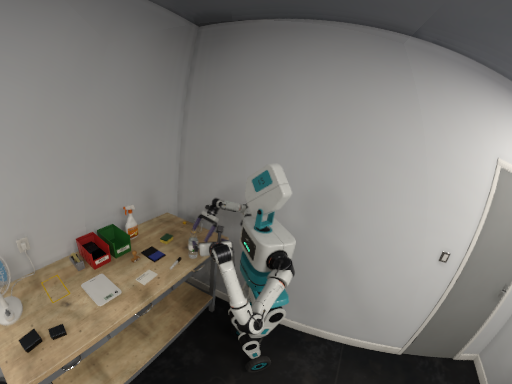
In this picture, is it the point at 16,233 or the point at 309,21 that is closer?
the point at 16,233

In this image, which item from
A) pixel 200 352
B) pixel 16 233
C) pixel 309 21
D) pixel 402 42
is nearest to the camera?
pixel 16 233

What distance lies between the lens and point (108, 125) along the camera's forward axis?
1.183 meters

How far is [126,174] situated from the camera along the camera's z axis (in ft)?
4.738

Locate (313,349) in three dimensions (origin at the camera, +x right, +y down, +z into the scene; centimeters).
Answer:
(54.2, 148.4, 164.1)

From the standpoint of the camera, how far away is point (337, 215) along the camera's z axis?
150.7 cm

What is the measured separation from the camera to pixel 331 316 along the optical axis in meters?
1.707

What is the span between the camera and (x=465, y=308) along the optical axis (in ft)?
3.736

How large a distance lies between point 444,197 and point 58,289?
8.254 ft

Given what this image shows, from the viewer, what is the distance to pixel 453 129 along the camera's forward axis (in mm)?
1019

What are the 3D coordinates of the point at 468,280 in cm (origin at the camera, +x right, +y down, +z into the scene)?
(180.4, 75.1, 111.5)

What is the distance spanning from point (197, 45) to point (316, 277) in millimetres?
2291

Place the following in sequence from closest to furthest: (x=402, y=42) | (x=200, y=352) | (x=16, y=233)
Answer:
(x=16, y=233) → (x=402, y=42) → (x=200, y=352)

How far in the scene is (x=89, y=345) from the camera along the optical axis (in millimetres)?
599

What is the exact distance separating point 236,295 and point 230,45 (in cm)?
177.3

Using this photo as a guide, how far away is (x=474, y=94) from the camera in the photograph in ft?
2.855

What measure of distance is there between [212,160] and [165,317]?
1413mm

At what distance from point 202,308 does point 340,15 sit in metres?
2.585

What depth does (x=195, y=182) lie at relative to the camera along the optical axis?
195.3cm

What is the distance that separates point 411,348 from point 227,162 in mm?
2618

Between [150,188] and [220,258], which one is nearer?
[220,258]

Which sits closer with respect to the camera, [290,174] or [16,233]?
[16,233]

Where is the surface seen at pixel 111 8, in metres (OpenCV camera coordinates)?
(-0.919, -1.167, 0.818)
